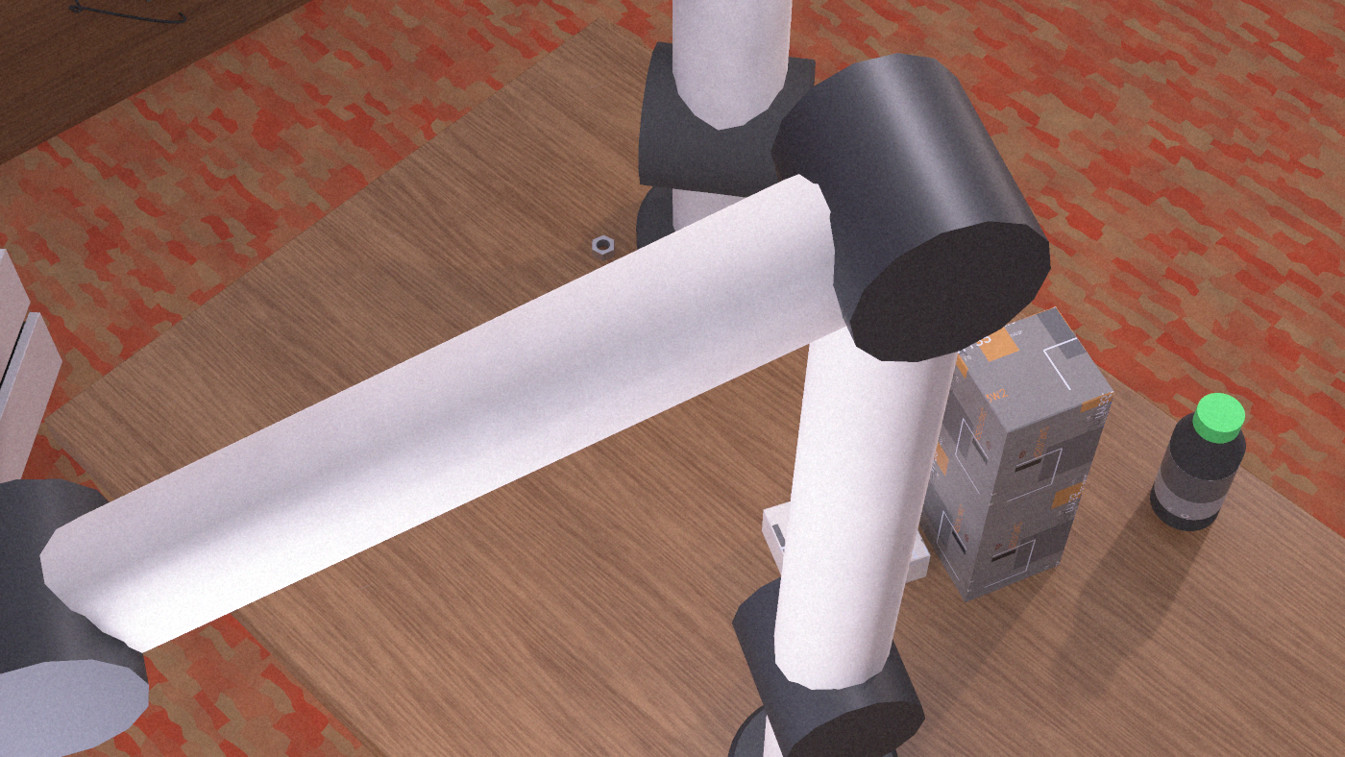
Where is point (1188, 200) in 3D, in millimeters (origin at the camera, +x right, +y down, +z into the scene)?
(646, -223, 2419)

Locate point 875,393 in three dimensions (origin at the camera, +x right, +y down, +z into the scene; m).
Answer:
(0.083, 0.006, 0.791)

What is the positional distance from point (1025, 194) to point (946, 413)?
4.250 ft

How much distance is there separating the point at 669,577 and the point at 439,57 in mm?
1433

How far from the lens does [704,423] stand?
135.4 cm

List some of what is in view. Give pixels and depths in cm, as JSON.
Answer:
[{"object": "bottle", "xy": [1200, 464], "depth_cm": 124.0}, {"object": "box", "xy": [1014, 453], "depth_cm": 112.9}]

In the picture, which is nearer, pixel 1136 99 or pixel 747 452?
pixel 747 452

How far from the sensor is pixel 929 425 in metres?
0.824

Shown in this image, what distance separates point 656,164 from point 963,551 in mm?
327

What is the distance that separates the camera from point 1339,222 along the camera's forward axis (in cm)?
239.7

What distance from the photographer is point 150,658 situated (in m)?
2.063

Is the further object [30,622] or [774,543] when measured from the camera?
[774,543]

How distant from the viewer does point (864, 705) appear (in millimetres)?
1005

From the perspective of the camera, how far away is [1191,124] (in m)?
2.491

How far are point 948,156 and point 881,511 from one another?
214mm

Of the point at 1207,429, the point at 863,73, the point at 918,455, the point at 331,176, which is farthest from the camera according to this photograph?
the point at 331,176

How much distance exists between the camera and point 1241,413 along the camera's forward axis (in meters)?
1.225

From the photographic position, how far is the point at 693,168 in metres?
1.296
